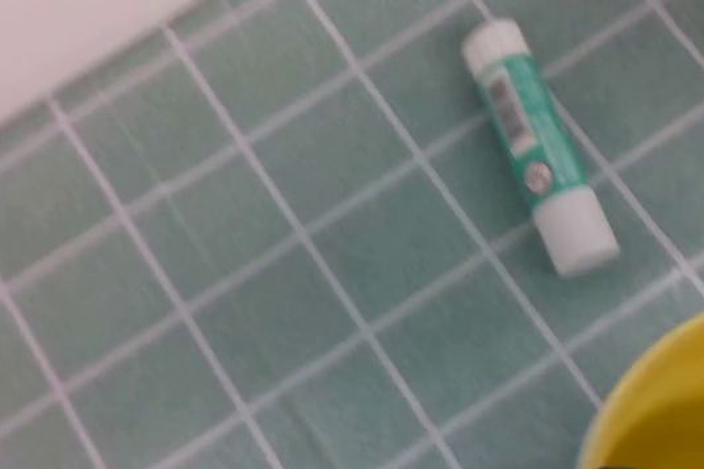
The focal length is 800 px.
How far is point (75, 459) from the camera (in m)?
0.27
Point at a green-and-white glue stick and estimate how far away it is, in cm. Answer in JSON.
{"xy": [541, 147], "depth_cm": 27.0}
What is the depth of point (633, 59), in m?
0.30
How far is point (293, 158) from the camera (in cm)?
29.6
